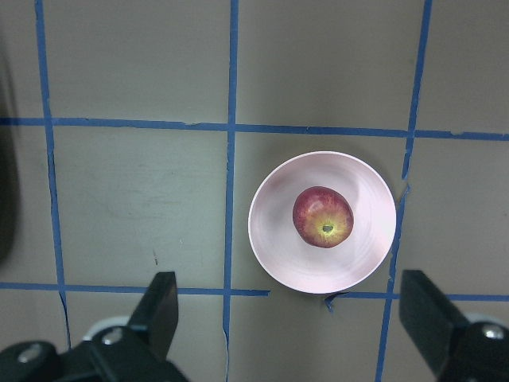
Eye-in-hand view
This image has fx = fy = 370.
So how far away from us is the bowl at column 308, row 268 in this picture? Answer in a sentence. The camera is separated from the bowl at column 308, row 268 by 52.1 centimetres.
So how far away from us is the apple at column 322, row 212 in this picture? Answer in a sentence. The camera is separated from the apple at column 322, row 212 by 43.6 centimetres.
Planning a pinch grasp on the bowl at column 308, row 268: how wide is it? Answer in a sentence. Measured across, the bowl at column 308, row 268 comes to 19.4 centimetres.
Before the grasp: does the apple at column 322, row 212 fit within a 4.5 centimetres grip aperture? No
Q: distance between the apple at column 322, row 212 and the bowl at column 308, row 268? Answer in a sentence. As the crow flies, the apple at column 322, row 212 to the bowl at column 308, row 268 is 11.9 centimetres.
